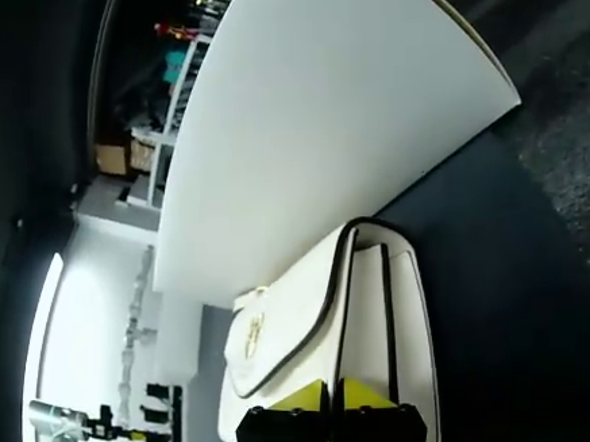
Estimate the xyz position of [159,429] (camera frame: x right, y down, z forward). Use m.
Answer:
(-1.279, 1.727, 1.824)

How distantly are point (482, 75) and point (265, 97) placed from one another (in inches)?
4.35

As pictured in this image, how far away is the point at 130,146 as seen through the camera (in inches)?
119.43

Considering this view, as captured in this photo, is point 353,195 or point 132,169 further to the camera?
point 132,169

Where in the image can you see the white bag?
(288, 326)

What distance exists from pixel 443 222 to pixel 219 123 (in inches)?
5.34

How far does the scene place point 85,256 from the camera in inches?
116.05

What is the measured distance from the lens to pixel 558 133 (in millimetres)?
89

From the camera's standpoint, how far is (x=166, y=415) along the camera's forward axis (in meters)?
1.754

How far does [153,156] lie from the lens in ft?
10.102

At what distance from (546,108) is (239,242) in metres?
0.239

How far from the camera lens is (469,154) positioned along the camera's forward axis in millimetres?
141

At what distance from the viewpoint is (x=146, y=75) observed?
2001mm

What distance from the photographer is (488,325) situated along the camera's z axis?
99 millimetres

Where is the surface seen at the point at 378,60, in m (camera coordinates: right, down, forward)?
(0.036, -0.078, 0.116)

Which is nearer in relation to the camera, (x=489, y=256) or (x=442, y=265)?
(x=489, y=256)

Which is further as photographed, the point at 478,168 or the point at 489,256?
the point at 478,168
